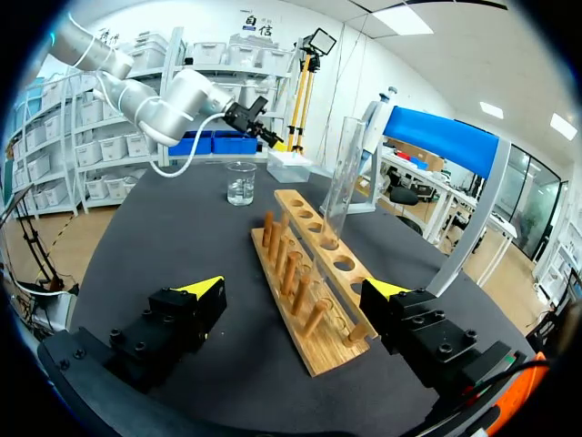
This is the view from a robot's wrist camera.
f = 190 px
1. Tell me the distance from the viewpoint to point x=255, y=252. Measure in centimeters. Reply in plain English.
The distance between the lens and point x=255, y=252 is 28.9 cm.
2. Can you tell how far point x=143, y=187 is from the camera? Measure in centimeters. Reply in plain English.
The depth of point x=143, y=187 is 41.1 cm.
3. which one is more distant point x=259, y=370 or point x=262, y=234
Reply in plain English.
Of the two, point x=259, y=370 and point x=262, y=234, the farther is point x=262, y=234.
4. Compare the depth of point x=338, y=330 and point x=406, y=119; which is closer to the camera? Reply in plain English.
Comparing point x=338, y=330 with point x=406, y=119, the nearer to the camera is point x=338, y=330.
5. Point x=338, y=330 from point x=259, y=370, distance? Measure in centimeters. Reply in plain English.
Between point x=338, y=330 and point x=259, y=370, the distance is 9.5 cm.
